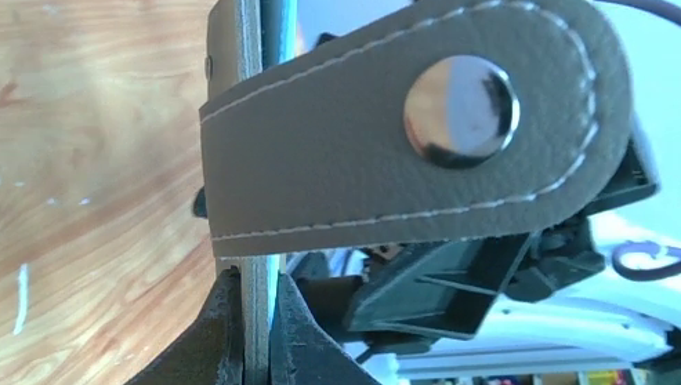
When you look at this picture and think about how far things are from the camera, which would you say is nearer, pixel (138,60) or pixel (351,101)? pixel (351,101)
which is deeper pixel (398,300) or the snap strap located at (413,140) pixel (398,300)
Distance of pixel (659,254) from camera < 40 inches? yep
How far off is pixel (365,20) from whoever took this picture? 30.8 inches
